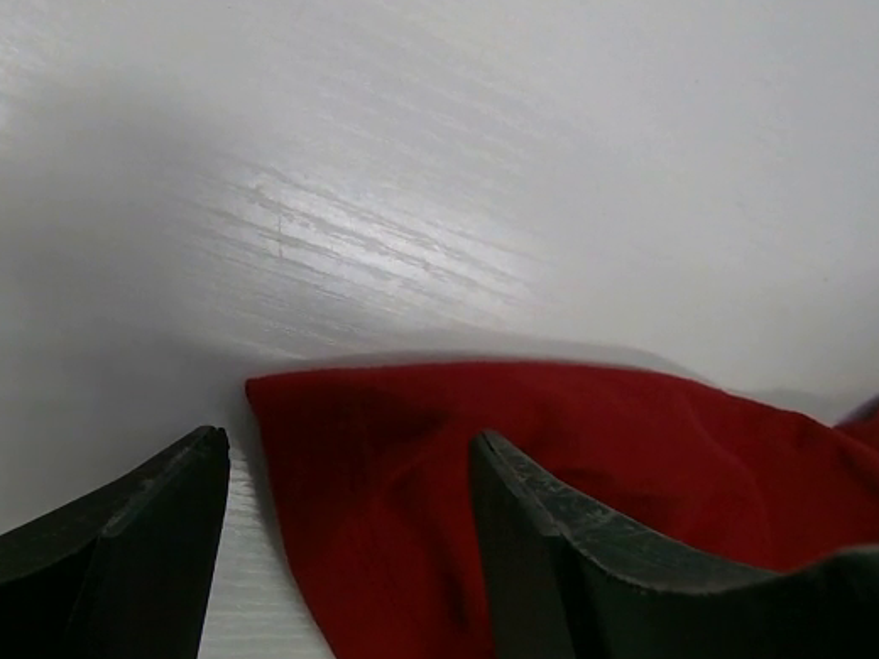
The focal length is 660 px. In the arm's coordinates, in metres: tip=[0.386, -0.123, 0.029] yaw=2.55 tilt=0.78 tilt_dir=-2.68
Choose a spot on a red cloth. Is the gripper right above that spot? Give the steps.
Red cloth: pixel (744, 479)
Where the gripper would land: (326, 425)
Offset right in the image ≈ 0.145 m
Offset up in the image ≈ -0.036 m
Image right, in the arm's axes = (cos(yaw), sin(yaw)) = (cos(2.55), sin(2.55)) = (-0.830, 0.558)
Image up, in the arm's axes = (-sin(yaw), cos(yaw)) = (-0.558, -0.830)
Move = offset right × image right + offset up × image up = 0.145 × (-0.830, 0.558) + (-0.036) × (-0.558, -0.830) = (-0.100, 0.111) m
New position = tip + move = (0.386, -0.123) + (-0.100, 0.111) = (0.286, -0.012) m
Length of the move = √((-0.100)² + 0.111²) = 0.149 m
Lined up (within 0.02 m)? 0.149 ≥ 0.02, so no
